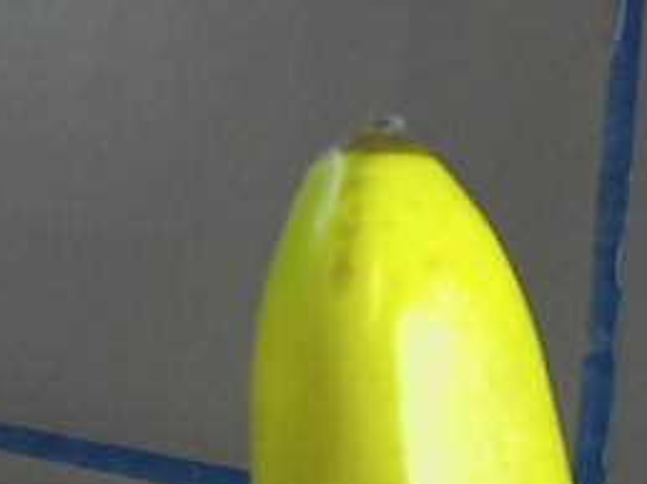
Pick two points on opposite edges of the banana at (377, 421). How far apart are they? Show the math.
True size ≈ 3.5 cm
Opposite edges: (252, 421), (557, 421)
Size in the image = 557 - 252 = 305 px
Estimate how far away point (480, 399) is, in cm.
12.4
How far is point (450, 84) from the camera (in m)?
0.41
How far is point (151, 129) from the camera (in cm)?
46.7
